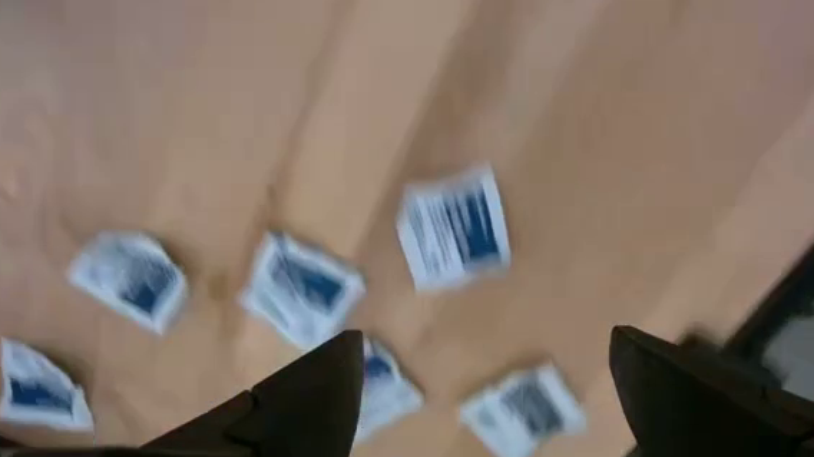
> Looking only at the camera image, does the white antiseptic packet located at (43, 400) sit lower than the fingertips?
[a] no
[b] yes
b
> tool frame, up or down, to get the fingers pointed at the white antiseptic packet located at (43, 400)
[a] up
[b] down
b
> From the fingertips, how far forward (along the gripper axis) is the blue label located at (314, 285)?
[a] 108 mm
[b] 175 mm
a
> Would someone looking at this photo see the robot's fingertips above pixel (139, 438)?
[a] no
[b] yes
b
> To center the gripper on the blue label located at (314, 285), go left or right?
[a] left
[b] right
a
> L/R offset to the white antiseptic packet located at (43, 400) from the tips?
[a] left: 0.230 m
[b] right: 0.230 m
a
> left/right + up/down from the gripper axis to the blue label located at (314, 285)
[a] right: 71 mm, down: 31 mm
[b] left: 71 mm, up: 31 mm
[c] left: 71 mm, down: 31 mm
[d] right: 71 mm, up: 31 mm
c
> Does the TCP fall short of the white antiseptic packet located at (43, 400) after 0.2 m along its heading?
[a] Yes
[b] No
b
